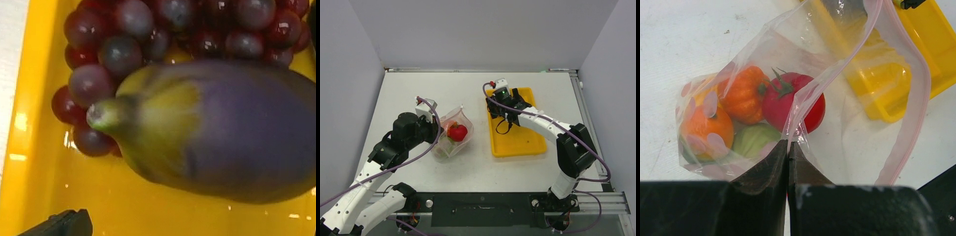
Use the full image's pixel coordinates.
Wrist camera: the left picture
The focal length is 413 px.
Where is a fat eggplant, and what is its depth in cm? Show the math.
Location: (237, 131)
Edges: (202, 195), (229, 60)
Apparent size = √((229 − 202)² + (195 − 60)²) = 138 px
True size ≈ 5.6 cm
Distance from the camera = focal length × true size / apparent size = 413 × 5.6 / 138 = 16.8 cm
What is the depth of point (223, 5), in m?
0.205
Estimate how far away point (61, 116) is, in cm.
19.7
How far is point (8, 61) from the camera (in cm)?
23.1
